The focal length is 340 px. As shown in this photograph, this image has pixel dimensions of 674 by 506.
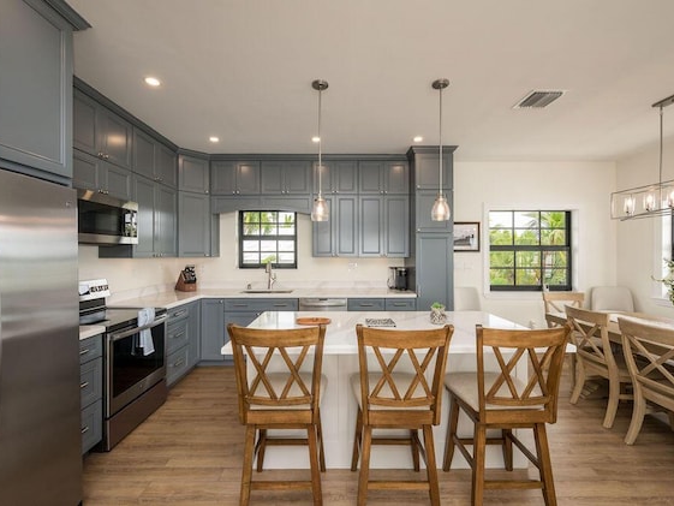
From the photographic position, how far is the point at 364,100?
2.97 metres

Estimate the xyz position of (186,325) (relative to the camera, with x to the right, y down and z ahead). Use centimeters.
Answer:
(-172, 83, 390)

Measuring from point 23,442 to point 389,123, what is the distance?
3.51 metres

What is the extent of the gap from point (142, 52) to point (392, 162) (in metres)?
3.10

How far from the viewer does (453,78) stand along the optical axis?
2635 mm

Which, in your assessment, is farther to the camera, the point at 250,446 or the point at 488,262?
the point at 488,262

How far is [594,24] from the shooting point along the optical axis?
2042 mm

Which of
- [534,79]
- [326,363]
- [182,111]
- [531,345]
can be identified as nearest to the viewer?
[531,345]

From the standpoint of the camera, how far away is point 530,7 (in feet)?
6.23

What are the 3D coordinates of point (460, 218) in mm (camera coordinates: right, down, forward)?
(1790, -505, 5024)

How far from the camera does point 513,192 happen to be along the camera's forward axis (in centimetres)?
504

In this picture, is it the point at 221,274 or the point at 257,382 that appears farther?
the point at 221,274

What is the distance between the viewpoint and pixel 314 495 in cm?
178

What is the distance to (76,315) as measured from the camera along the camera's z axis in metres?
1.75

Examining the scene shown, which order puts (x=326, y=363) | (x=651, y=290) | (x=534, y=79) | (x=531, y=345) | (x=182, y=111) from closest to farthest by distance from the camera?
(x=531, y=345)
(x=326, y=363)
(x=534, y=79)
(x=182, y=111)
(x=651, y=290)

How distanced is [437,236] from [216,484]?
344cm

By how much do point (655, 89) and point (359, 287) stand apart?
3539 millimetres

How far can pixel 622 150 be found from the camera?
4529 millimetres

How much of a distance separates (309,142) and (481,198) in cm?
266

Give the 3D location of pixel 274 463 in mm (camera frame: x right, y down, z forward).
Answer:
(-407, 1366, 2223)

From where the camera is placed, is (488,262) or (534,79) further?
(488,262)

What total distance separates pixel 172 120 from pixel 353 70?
1995 mm

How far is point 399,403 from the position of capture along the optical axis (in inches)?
68.0
